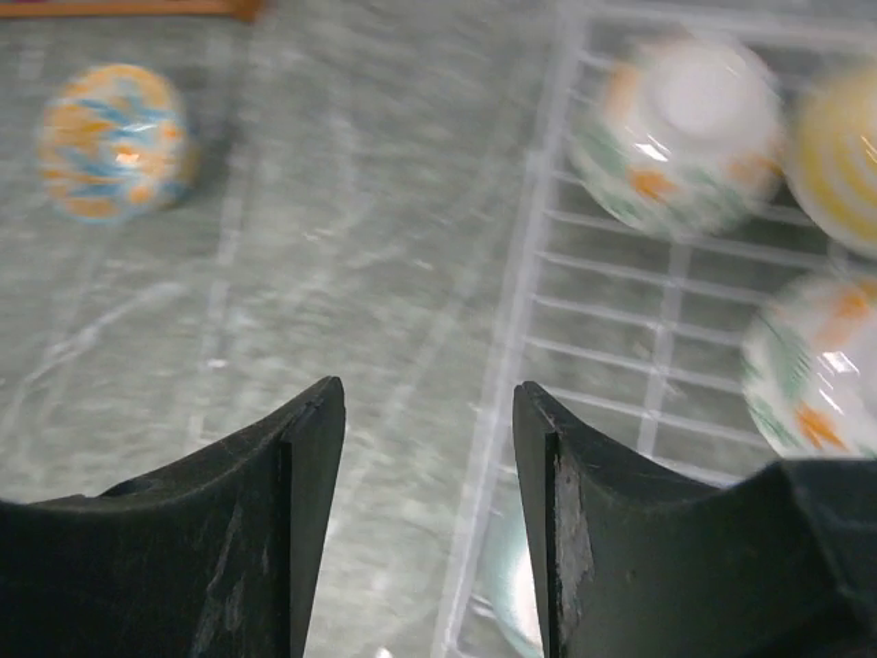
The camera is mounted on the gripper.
### Tell me: right or left, which direction moves the gripper toward the yellow-dotted bowl at <832, 154>?
right

### Going by the image alone, is the teal bowl at <507, 549> on the right or the left of the flowered bowl at <809, 343>?
left

### Against the flowered bowl at <809, 343>, is the yellow-dotted bowl at <832, 154> down or up in the picture?
up

### Which direction on screen, down or up, brings the teal bowl at <507, 549> to the flowered bowl at <809, 343>?
up

### Would the fingertips stop short of the yellow-dotted bowl at <832, 154> with the gripper advancing 0.29 meters?
no

### Does 0.05 meters of forward motion undershoot the teal bowl at <507, 549>, in terms of where the gripper's fingertips end up?
no

### Quick check: if the gripper pushes 0.18 meters straight ahead, do the fingertips stop short of the flowered bowl at <809, 343>?
no

